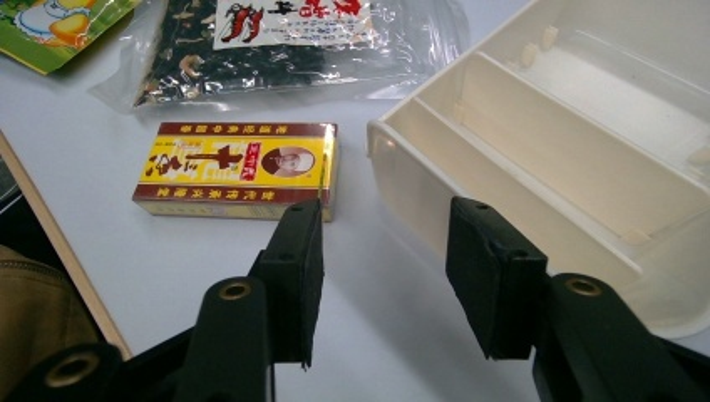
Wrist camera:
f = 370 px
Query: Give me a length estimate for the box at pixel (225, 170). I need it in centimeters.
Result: 12.0cm end to end.
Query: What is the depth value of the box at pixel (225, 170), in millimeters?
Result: Somewhere near 221mm.
